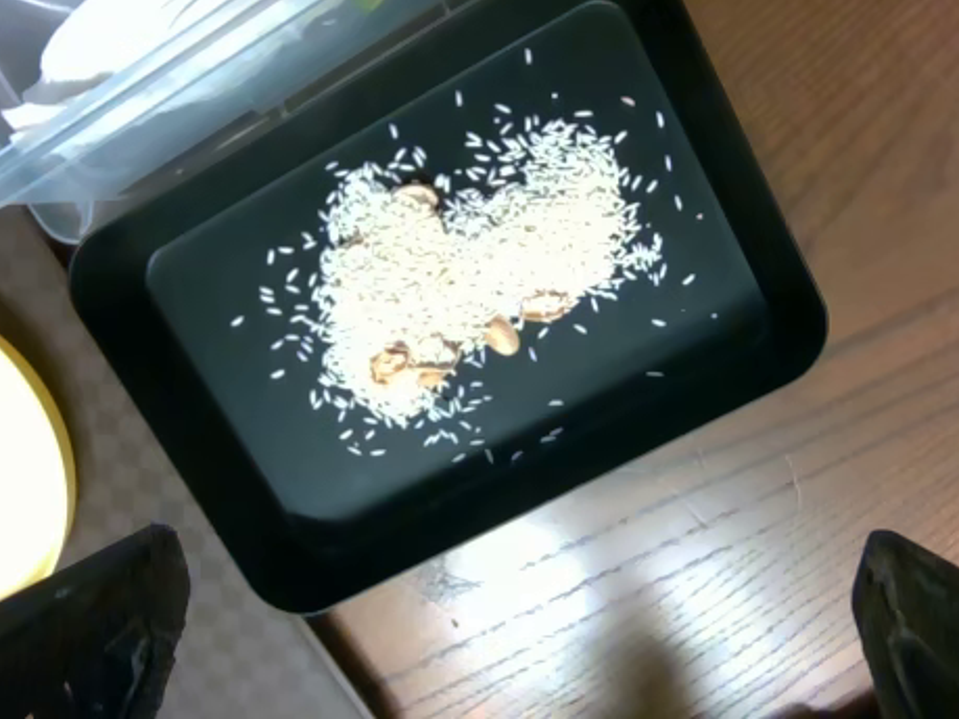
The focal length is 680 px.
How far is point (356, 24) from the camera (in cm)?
27.9
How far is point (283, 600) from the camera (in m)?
0.300
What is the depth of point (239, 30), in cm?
27.4
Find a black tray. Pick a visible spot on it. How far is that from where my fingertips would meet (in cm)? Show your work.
Where the fingertips would meet: at (510, 588), depth ≈ 9.5 cm
Black tray: at (331, 517), depth ≈ 33.2 cm
Forward = object depth - fingertip depth = 33.2 - 9.5 = 23.7 cm
Right of the fingertips ≈ -8.8 cm
Down from the fingertips ≈ 5.2 cm
Total distance = sqrt(forward^2 + right^2 + down^2) = sqrt(23.7^2 + (-8.8)^2 + 5.2^2) = 25.8 cm
